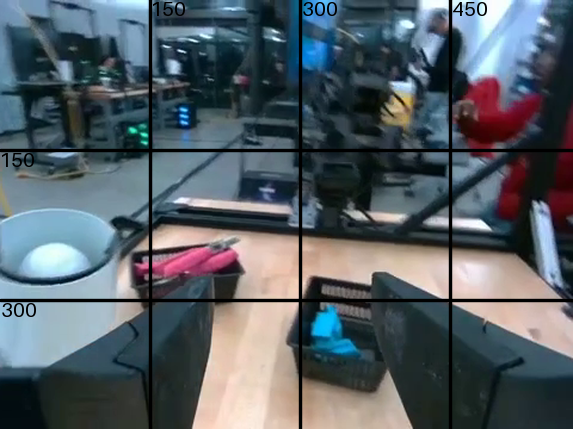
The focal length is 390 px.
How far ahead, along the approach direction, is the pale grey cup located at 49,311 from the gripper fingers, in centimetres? 16.7 cm.
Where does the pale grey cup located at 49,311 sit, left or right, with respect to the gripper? Left.
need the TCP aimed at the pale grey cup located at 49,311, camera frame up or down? Down.
